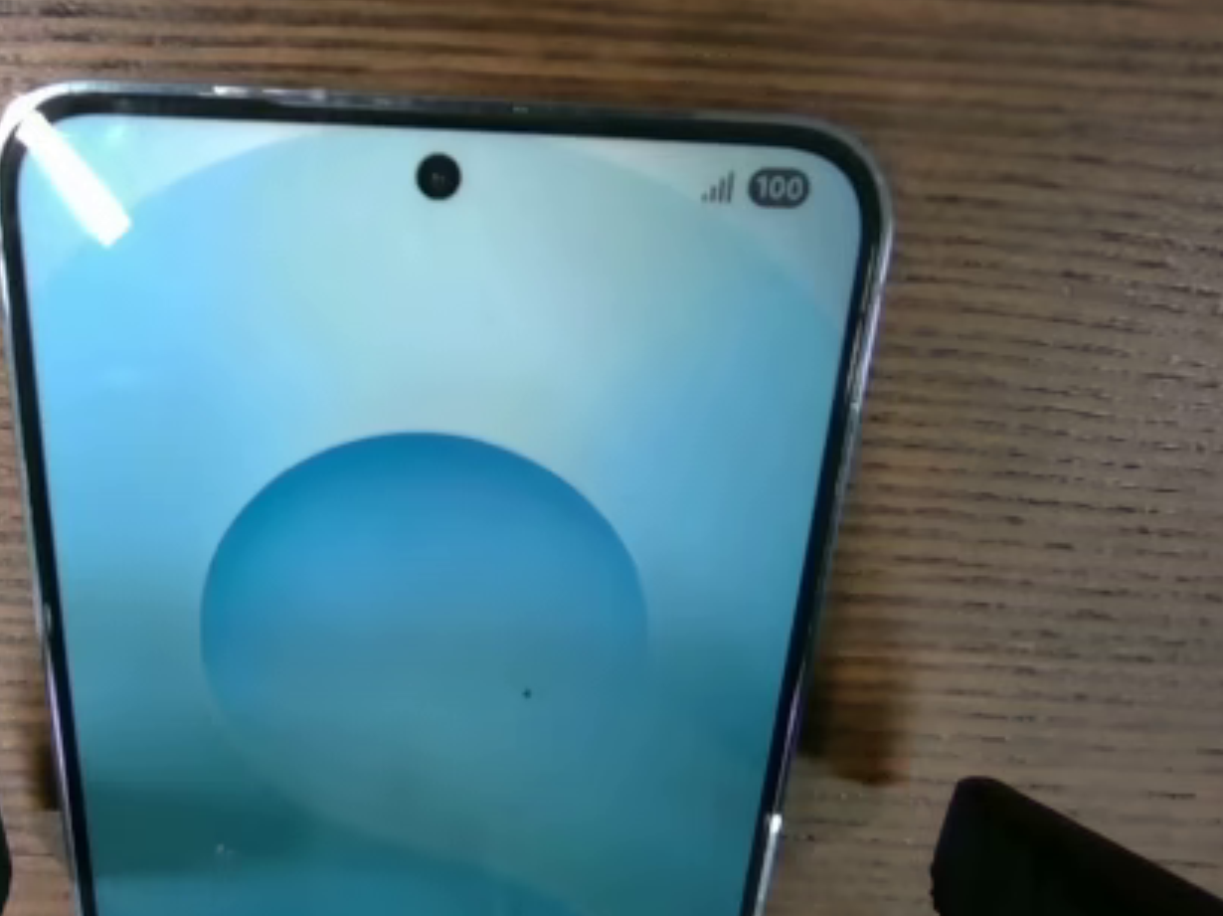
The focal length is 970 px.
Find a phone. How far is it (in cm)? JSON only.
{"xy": [442, 344], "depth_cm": 8.2}
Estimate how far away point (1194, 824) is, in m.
0.11
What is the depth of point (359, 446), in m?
0.09
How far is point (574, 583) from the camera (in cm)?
9.0
